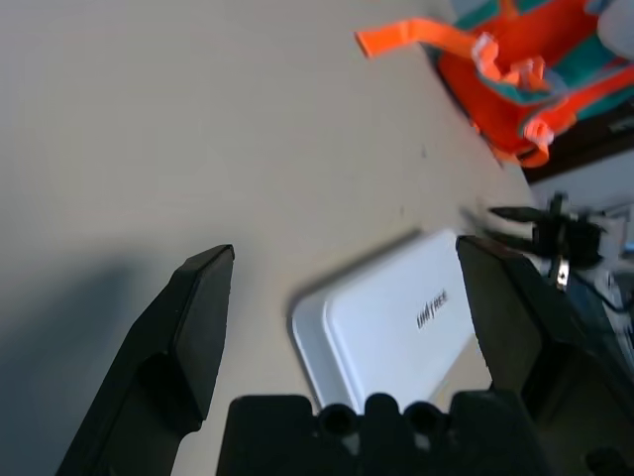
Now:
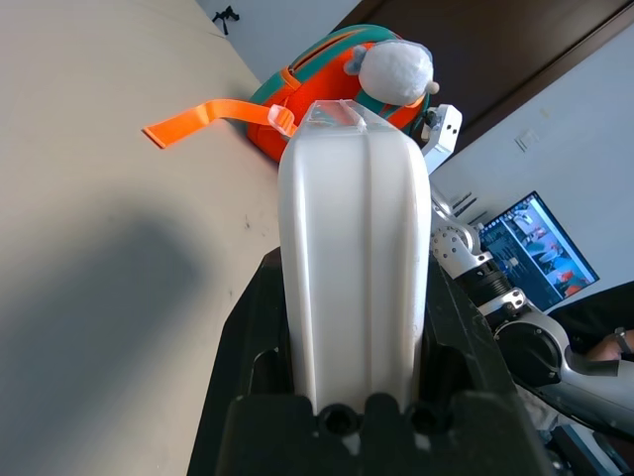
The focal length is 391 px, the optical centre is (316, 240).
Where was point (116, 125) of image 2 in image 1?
[336, 23]
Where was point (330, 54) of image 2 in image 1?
out of view
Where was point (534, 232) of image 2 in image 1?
out of view
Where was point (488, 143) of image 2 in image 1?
out of view
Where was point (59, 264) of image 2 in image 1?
[282, 132]
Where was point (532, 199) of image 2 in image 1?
out of view
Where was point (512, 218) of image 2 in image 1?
out of view
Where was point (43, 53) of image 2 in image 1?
out of view
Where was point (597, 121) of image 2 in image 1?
out of view
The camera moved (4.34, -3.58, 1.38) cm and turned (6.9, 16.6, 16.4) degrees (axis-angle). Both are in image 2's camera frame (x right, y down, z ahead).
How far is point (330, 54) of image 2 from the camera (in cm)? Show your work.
In image 1: out of view, so can't triangulate
Depth ≈ 53.7 cm
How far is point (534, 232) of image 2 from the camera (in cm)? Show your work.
In image 1: out of view, so can't triangulate
Depth ≈ 207.2 cm
